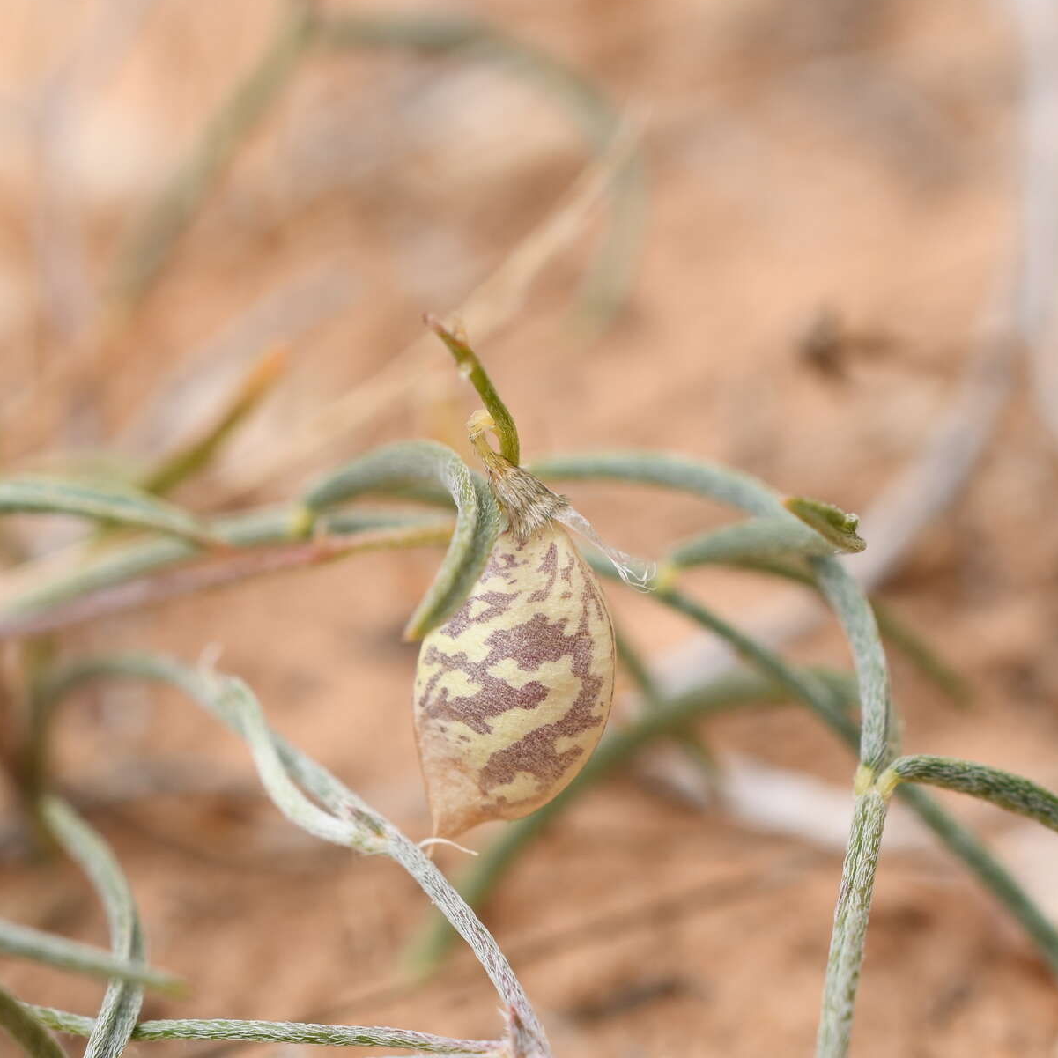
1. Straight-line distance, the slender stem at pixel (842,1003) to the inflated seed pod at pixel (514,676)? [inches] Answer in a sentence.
Taking depth into account, the slender stem at pixel (842,1003) and the inflated seed pod at pixel (514,676) are 1.0 in apart.
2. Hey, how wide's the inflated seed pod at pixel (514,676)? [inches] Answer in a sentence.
The span of the inflated seed pod at pixel (514,676) from edge to edge is 0.4 in.
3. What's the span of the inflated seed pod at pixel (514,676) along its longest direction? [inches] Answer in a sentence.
In the real world, the longest dimension of the inflated seed pod at pixel (514,676) is about 0.8 in.
